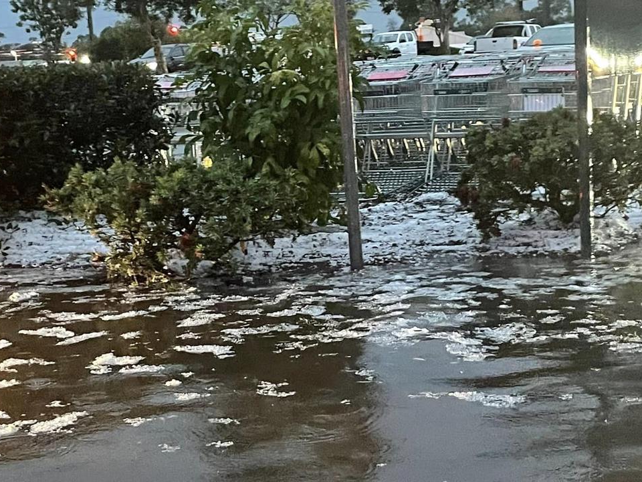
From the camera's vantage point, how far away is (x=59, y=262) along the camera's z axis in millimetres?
7421

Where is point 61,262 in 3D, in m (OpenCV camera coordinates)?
(-2.25, 0.19, 7.41)

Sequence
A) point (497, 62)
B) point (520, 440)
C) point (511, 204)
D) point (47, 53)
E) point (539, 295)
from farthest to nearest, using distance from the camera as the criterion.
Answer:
point (497, 62) → point (47, 53) → point (511, 204) → point (539, 295) → point (520, 440)

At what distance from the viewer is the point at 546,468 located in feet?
11.2

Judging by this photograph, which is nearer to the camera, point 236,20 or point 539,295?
point 539,295

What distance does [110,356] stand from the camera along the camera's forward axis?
16.4 ft

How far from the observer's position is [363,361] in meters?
4.72

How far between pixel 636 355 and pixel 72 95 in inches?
202

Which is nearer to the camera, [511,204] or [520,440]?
[520,440]

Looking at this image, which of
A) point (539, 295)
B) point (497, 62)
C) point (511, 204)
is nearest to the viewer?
point (539, 295)

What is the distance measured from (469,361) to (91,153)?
4401 millimetres

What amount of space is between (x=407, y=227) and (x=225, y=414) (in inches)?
161

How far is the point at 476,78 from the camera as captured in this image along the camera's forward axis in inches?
415

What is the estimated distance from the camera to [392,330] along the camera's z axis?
523 centimetres

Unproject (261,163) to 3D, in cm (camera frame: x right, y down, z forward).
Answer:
(-48, -63, 708)

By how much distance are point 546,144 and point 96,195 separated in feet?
11.0

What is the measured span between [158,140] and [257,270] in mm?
1772

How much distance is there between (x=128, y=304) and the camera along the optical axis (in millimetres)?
6072

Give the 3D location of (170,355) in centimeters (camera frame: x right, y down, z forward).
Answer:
(-87, 66, 495)

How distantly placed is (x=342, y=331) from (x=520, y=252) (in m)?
2.30

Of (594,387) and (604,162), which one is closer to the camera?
(594,387)

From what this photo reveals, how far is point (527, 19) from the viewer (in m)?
16.8

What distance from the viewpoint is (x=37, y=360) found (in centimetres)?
497
